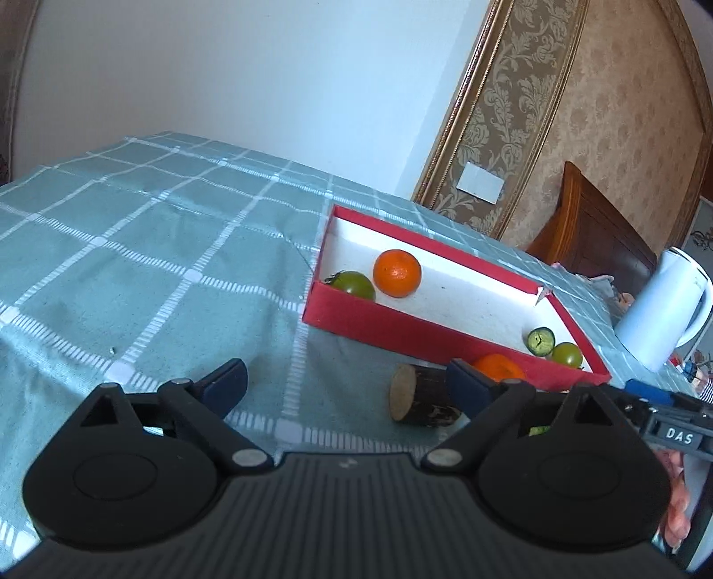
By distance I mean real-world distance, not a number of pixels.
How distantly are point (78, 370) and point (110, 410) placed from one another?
0.075 metres

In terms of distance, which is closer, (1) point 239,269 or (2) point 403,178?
(1) point 239,269

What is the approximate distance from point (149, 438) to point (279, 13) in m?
0.913

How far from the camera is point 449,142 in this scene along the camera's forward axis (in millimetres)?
830

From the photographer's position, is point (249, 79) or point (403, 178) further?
point (403, 178)

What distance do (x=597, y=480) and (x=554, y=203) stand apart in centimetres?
141.6

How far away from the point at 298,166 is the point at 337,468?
0.635 metres

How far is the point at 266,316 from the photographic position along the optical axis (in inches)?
8.43

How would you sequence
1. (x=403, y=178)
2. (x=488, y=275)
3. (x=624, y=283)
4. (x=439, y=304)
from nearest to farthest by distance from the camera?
(x=439, y=304)
(x=488, y=275)
(x=403, y=178)
(x=624, y=283)

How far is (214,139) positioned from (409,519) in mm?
901

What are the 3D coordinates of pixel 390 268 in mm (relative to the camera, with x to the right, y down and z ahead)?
(36, -11, 281)

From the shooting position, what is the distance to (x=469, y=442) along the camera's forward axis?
6.5 cm

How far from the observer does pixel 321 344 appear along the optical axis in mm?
212

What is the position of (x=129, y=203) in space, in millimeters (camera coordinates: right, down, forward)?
(-216, -78, 272)

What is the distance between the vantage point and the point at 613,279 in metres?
1.407

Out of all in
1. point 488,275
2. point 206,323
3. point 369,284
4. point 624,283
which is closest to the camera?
point 206,323

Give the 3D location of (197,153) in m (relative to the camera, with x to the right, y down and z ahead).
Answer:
(-0.249, -0.212, 0.482)

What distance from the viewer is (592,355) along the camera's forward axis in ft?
0.955

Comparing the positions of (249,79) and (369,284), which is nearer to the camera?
(369,284)

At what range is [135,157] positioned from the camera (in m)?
0.390

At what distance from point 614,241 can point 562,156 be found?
66.7 centimetres

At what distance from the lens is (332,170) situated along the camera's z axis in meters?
0.896

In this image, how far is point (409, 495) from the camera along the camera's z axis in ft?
0.163
